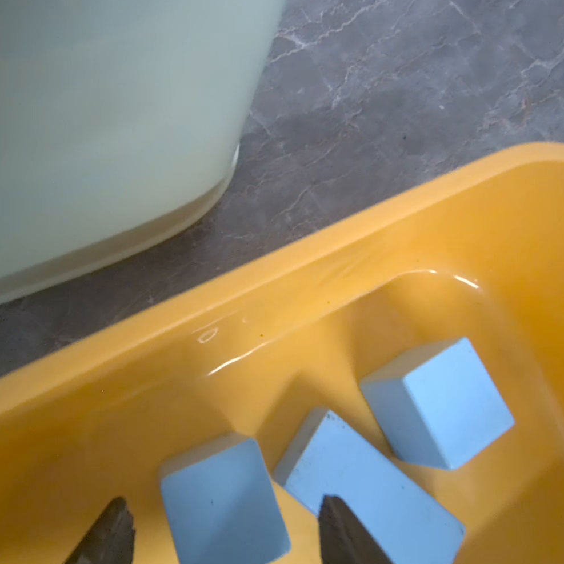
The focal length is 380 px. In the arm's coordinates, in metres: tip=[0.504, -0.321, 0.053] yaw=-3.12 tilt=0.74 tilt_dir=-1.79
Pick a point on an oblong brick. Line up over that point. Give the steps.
Oblong brick: pixel (368, 499)
Going straight down, the gripper lands at: (218, 494)
Error right in the image ≈ 0.053 m
Error up in the image ≈ -0.006 m
Image right, in the arm's axes = (cos(yaw), sin(yaw)) = (cos(-3.12), sin(-3.12)) = (-1.000, -0.022)
Image up, in the arm's axes = (-sin(yaw), cos(yaw)) = (0.022, -1.000)
Move = error right × image right + error up × image up = 0.053 × (-1.000, -0.022) + (-0.006) × (0.022, -1.000) = (-0.053, 0.005) m
New position = tip + move = (0.504, -0.321) + (-0.053, 0.005) = (0.451, -0.316) m
Length of the move = √((-0.053)² + 0.005²) = 0.053 m
Lined up to begin with (within 0.02 m)? 0.053 ≥ 0.02, so no
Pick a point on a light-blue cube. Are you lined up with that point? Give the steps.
Light-blue cube: pixel (222, 526)
Going straight down, the gripper lands at: (218, 494)
Error right in the image ≈ 0.002 m
Error up in the image ≈ -0.007 m
Image right, in the arm's axes = (cos(yaw), sin(yaw)) = (cos(-3.12), sin(-3.12)) = (-1.000, -0.022)
Image up, in the arm's axes = (-sin(yaw), cos(yaw)) = (0.022, -1.000)
Move = error right × image right + error up × image up = 0.002 × (-1.000, -0.022) + (-0.007) × (0.022, -1.000) = (-0.002, 0.007) m
New position = tip + move = (0.504, -0.321) + (-0.002, 0.007) = (0.502, -0.314) m
Length of the move = √((-0.002)² + 0.007²) = 0.007 m
Lined up (within 0.02 m)? 0.007 < 0.02, so yes
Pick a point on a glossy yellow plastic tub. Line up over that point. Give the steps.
Glossy yellow plastic tub: pixel (333, 239)
Going straight down, the gripper lands at: (218, 494)
Error right in the image ≈ 0.021 m
Error up in the image ≈ 0.058 m
Image right, in the arm's axes = (cos(yaw), sin(yaw)) = (cos(-3.12), sin(-3.12)) = (-1.000, -0.022)
Image up, in the arm's axes = (-sin(yaw), cos(yaw)) = (0.022, -1.000)
Move = error right × image right + error up × image up = 0.021 × (-1.000, -0.022) + 0.058 × (0.022, -1.000) = (-0.020, -0.058) m
New position = tip + move = (0.504, -0.321) + (-0.020, -0.058) = (0.484, -0.379) m
Length of the move = √((-0.020)² + (-0.058)²) = 0.061 m
Lined up to begin with (within 0.02 m)? 0.061 ≥ 0.02, so no
